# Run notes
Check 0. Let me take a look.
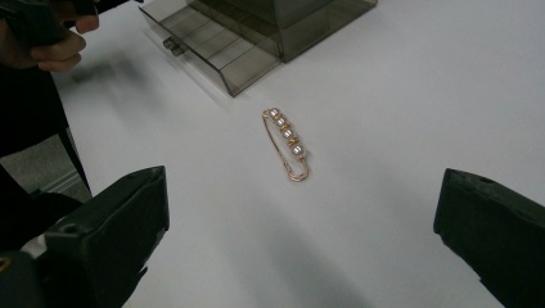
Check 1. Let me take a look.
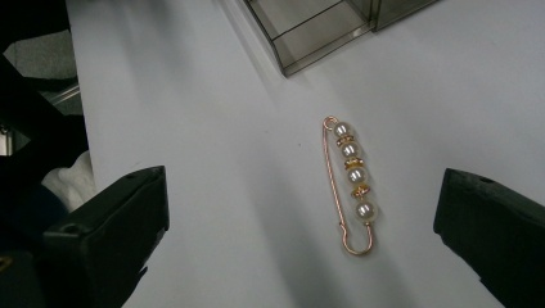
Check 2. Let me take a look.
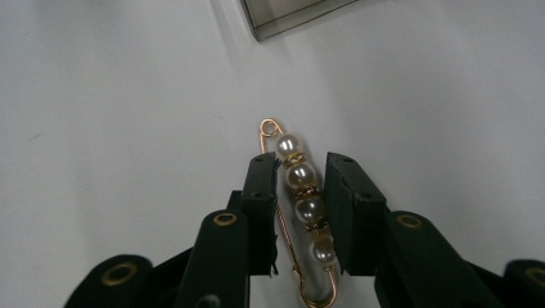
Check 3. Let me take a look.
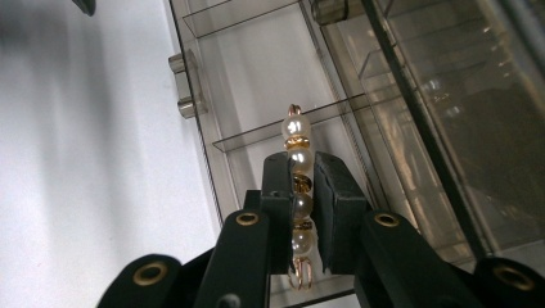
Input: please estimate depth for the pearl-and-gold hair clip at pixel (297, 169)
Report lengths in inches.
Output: About 3.8 inches.
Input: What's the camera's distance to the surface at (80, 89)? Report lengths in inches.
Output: About 6.5 inches.
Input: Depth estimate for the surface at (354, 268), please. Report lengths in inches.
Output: About 3.0 inches.
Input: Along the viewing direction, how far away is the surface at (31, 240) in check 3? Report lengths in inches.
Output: About 5.8 inches.
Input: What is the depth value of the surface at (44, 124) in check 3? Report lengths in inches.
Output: About 6.4 inches.
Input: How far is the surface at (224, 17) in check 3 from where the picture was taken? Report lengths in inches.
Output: About 6.4 inches.
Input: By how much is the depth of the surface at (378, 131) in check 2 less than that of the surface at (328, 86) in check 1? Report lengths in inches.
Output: 2.2 inches.
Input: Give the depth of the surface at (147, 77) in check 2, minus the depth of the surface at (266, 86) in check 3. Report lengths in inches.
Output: -0.9 inches.
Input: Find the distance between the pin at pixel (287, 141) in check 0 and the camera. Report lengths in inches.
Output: About 8.2 inches.
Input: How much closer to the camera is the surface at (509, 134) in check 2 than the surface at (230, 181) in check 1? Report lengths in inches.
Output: 2.1 inches.
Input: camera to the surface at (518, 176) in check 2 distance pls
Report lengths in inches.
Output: About 4.1 inches.
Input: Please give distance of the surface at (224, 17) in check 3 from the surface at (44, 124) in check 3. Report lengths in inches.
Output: About 4.9 inches.
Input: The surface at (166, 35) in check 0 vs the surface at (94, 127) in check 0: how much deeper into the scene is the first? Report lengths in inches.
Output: About 3.2 inches.
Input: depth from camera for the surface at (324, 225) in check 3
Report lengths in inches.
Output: About 3.2 inches.
